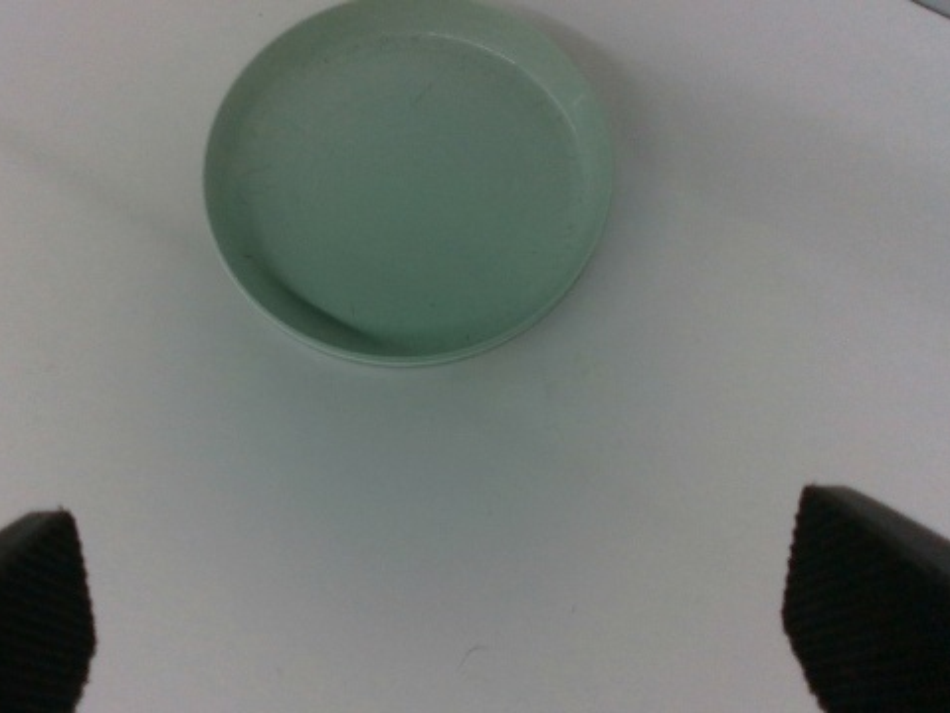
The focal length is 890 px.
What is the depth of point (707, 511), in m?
0.38
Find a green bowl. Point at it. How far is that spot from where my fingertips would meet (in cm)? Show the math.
Where the fingertips would meet: at (447, 602), depth: about 11.9 cm
Green bowl: at (406, 181), depth: about 42.7 cm
Ahead = object depth - fingertip depth = 42.7 - 11.9 = 30.8 cm
Right of the fingertips: about -0.1 cm
Down from the fingertips: about -11.8 cm
Straight-line distance = sqrt(ahead^2 + right^2 + down^2) = sqrt(30.8^2 + (-0.1)^2 + (-11.8)^2) = 33.0 cm
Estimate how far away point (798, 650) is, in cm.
11.7
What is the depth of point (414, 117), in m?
0.44
